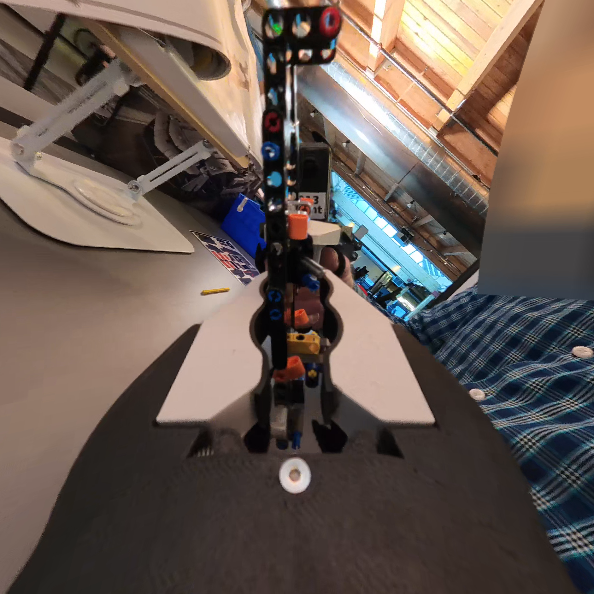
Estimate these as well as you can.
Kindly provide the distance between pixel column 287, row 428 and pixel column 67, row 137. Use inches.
Somewhere around 22in.
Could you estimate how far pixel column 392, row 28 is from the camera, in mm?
It's about 3174mm away.
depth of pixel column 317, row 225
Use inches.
7in or so.
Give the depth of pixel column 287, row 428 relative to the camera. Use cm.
I'd estimate 12cm.
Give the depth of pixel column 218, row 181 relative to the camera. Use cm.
Pixel column 218, row 181 sits about 62cm away.
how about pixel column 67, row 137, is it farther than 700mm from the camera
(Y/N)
N
